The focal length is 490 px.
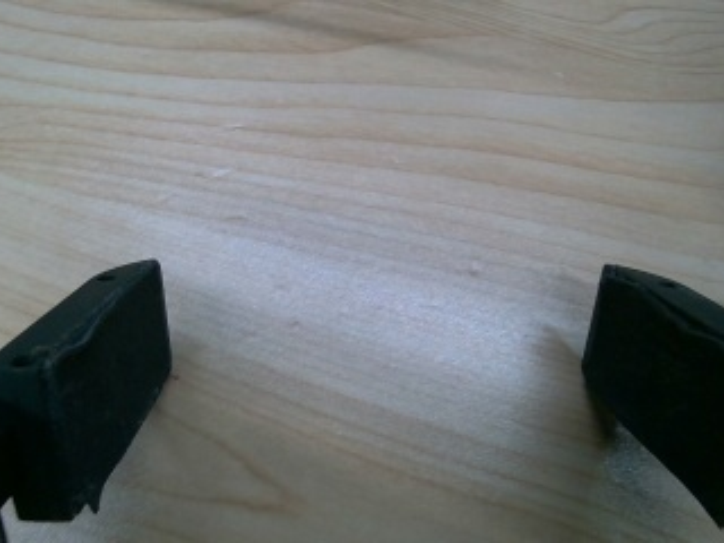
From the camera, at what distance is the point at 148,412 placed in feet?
0.284

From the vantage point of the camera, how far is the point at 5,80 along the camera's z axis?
13.0 cm

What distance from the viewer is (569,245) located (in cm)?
11.6

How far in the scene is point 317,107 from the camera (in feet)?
0.427

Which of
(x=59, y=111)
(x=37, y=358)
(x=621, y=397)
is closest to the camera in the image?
(x=37, y=358)

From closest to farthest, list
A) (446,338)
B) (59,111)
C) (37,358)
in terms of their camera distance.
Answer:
(37,358) → (446,338) → (59,111)

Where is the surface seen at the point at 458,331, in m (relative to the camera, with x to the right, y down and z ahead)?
(0.020, 0.013, 0.105)

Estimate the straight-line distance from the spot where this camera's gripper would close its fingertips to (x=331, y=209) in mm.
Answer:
25

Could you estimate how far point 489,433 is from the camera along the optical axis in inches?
3.77

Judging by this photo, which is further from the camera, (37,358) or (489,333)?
(489,333)

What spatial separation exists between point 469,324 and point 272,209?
52 millimetres

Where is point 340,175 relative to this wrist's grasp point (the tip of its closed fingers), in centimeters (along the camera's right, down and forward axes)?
(-0.8, -3.2, 0.8)

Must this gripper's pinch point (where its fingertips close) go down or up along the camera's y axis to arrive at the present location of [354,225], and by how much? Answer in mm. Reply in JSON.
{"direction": "up", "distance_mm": 19}

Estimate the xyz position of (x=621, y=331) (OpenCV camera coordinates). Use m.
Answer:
(0.043, 0.010, 0.084)

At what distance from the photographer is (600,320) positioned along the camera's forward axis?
88 millimetres

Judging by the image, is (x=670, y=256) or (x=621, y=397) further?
(x=670, y=256)

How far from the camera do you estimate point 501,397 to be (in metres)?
0.099

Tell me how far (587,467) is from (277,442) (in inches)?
2.30

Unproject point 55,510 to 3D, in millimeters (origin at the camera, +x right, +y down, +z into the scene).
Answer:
(-40, 31, 60)

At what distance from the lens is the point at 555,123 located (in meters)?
0.132

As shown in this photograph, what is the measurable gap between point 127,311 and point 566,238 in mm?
94

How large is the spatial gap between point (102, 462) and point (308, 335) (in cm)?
4.6

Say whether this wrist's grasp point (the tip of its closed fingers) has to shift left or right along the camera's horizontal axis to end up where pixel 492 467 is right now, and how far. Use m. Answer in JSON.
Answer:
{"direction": "right", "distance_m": 0.022}

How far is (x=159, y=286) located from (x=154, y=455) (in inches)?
1.29

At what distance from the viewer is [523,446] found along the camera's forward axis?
95 millimetres

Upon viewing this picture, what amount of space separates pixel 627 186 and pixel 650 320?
0.058 metres

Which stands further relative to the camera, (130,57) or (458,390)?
(130,57)
